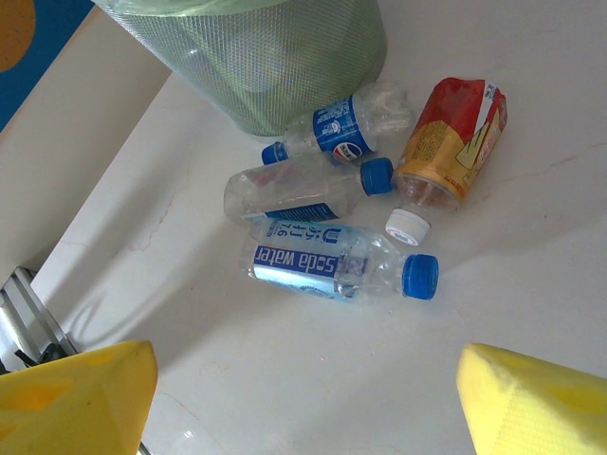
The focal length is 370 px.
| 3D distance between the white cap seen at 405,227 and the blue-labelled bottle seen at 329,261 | 6.3 centimetres |
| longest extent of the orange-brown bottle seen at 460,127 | 13.5 centimetres |
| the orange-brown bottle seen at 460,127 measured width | 5.7 centimetres |
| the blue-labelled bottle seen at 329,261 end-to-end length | 16.0 centimetres |
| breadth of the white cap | 3.0 centimetres |
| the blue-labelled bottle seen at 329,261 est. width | 5.7 centimetres |
